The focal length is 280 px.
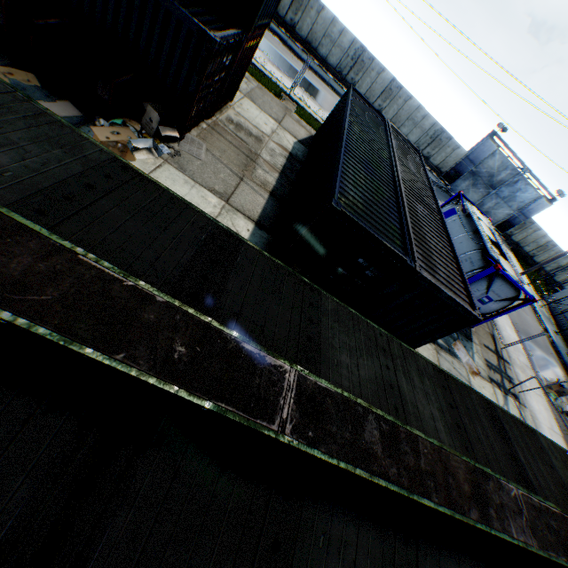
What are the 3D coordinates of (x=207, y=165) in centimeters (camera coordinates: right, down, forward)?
(-252, -388, 930)

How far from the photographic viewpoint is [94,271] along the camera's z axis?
1.72 metres

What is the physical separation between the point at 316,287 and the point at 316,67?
2993 centimetres

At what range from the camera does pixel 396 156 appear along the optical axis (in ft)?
38.9

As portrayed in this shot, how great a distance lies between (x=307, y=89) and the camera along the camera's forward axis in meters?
21.3

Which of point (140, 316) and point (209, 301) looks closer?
point (140, 316)

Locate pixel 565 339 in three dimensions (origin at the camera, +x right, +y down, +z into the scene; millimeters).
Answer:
(25998, 5118, 26203)

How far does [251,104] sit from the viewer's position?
13.8 meters

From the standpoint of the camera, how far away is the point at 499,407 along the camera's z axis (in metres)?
4.48

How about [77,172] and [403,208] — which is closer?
[77,172]

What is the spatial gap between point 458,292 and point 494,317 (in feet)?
26.8

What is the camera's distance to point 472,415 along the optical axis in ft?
12.4

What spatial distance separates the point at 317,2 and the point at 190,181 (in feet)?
88.1

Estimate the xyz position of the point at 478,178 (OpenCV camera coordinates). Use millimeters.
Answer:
(21521, -11619, 31375)

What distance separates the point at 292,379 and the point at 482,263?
14236 mm

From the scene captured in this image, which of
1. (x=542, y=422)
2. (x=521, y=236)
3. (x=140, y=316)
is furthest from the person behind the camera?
(x=521, y=236)

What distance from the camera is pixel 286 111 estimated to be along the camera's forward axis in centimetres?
1589

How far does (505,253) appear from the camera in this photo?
1476 cm

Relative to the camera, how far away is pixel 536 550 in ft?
8.76

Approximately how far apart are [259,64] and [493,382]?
69.5 feet

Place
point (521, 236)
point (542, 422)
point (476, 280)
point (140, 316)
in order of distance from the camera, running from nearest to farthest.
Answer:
point (140, 316), point (476, 280), point (542, 422), point (521, 236)

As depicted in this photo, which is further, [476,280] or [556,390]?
[556,390]

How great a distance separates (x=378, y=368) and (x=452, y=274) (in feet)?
22.3
